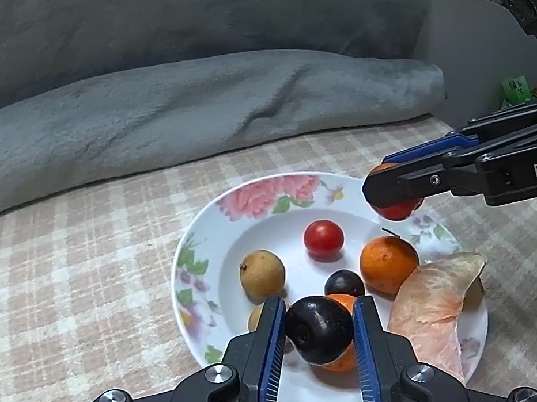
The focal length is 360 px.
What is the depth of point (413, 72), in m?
0.408
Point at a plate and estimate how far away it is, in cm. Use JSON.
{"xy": [269, 210], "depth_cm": 23.1}
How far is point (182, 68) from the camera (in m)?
0.270
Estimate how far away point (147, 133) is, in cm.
25.8
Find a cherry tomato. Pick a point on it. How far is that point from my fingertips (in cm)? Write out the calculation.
Where the fingertips would meet: pixel (319, 307), depth: about 13.1 cm
Cherry tomato: pixel (324, 239), depth: about 21.8 cm
Forward = object depth - fingertip depth = 21.8 - 13.1 = 8.7 cm
Right of the fingertips: about 0.3 cm
Down from the fingertips: about -2.0 cm
Distance = sqrt(forward^2 + right^2 + down^2) = sqrt(8.7^2 + 0.3^2 + (-2.0)^2) = 8.9 cm
